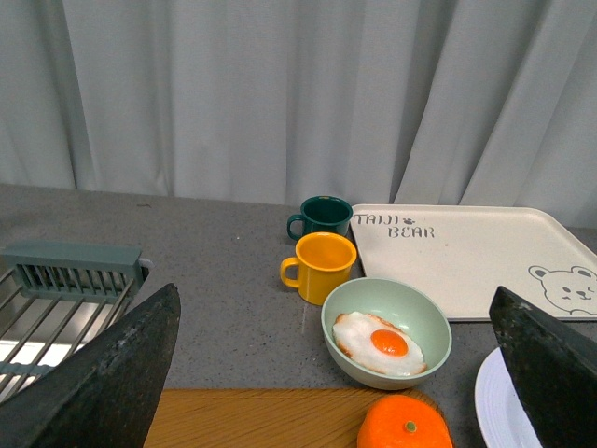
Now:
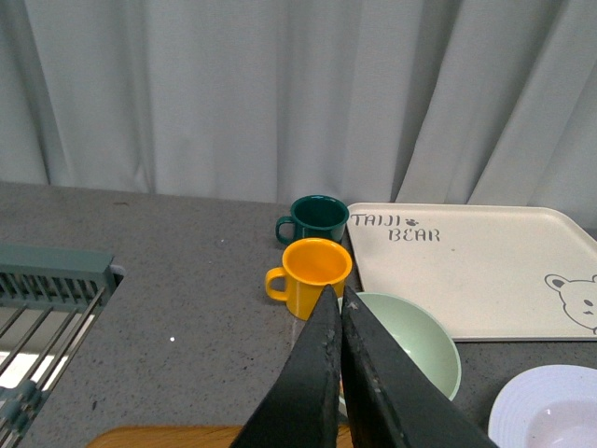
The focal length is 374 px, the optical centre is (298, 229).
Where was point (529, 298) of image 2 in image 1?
[514, 286]
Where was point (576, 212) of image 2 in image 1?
[558, 211]
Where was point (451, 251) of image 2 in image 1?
[445, 246]
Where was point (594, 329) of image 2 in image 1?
[571, 312]
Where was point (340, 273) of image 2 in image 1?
[346, 261]
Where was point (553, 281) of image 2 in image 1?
[536, 271]
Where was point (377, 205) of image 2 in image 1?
[377, 206]
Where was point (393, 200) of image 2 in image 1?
[391, 201]
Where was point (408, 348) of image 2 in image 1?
[406, 325]
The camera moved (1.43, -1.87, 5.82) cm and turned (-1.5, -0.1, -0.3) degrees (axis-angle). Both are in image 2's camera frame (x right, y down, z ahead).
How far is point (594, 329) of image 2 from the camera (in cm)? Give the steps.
In image 1: (571, 312)
Lens distortion: small
Corrected for the turn = (571, 312) rotated by (1.5, 0.1, 0.3) degrees = (570, 303)
Shift in y = 303 - 329 = -26 px
Pixels from centre = 303 - 229 = 74 px
Depth = (focal length * move down - pixels from centre * move ahead) / shift = (374 * (-1.87) - 74 * 5.82) / (-26) = (-699.38 - 430.68) / (-26) = -1130.06 / (-26) = 43.5 cm
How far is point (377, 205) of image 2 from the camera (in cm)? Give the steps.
In image 1: (377, 206)
Lens distortion: small
Corrected for the turn = (377, 206) rotated by (1.5, 0.1, 0.3) degrees = (378, 197)
Shift in y = 197 - 205 = -8 px, too small to triangulate
Depth ~ 62.1 cm
